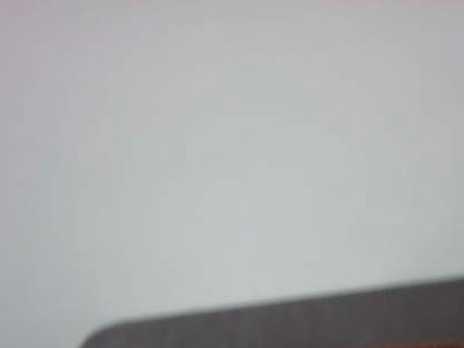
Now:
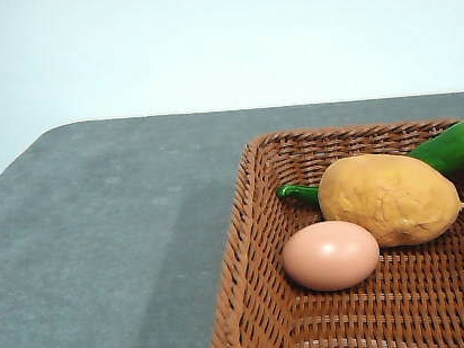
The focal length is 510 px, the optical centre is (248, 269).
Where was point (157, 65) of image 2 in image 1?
[186, 272]
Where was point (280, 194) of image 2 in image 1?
out of view
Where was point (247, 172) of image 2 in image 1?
out of view
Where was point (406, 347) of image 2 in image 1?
out of view
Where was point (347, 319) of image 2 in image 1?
out of view
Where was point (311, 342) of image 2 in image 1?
out of view
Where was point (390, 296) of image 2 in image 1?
out of view
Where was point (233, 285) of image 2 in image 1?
out of view
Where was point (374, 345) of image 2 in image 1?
out of view
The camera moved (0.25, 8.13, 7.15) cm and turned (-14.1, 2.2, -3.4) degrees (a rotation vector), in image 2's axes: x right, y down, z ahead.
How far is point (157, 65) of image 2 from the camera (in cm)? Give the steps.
Match in image 1: (186, 272)
Lens distortion: small
Corrected for the turn = (186, 272) rotated by (14.1, -2.2, 3.4) degrees = (167, 139)
Parallax in y = 139 - 65 = 74 px
Pixels from centre = 139 - 269 = -130 px
Depth = (focal length × move down - pixels from centre × move ahead) / parallax = (510 × 8.13 - (-130) × 7.15) / 74 = (4146.3 - (-929.5)) / 74 = 5075.8 / 74 = 68.6 cm
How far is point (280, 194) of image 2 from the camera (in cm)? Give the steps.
Match in image 1: out of view, so can't triangulate
Estimated depth ≈ 40.2 cm
